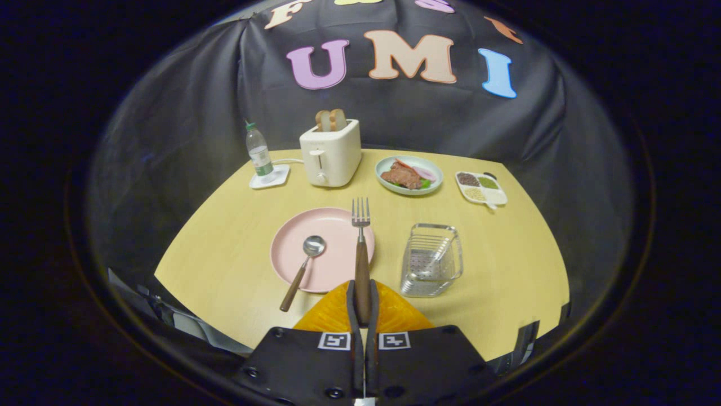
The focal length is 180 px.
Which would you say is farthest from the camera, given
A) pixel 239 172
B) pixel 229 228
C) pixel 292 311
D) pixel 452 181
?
pixel 239 172

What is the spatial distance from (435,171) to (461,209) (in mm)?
170

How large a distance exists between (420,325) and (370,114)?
79.4 centimetres

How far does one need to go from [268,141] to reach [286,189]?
1.691ft

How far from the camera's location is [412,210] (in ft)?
1.434

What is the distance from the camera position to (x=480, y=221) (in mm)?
395

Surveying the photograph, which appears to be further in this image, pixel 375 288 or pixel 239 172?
pixel 239 172

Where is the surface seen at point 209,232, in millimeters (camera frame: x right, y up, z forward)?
(-439, -71, 385)

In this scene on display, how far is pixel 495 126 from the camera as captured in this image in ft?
1.800

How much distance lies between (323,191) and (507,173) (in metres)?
0.725

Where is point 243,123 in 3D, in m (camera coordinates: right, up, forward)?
(-0.631, 0.527, 0.707)

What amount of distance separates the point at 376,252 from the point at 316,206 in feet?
0.690

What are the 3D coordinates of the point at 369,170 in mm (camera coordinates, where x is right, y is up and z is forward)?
(18, 151, 584)

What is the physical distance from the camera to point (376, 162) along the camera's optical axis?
2.054 ft

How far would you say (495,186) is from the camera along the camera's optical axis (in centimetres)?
47.9

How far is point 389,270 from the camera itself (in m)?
0.320

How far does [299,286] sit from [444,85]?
867 millimetres

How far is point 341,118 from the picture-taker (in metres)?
0.482

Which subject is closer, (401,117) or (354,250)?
(354,250)

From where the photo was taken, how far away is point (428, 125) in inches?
25.71

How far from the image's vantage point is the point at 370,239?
0.343 metres

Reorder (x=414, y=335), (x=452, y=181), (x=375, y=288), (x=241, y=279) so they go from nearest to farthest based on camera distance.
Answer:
(x=414, y=335), (x=375, y=288), (x=241, y=279), (x=452, y=181)
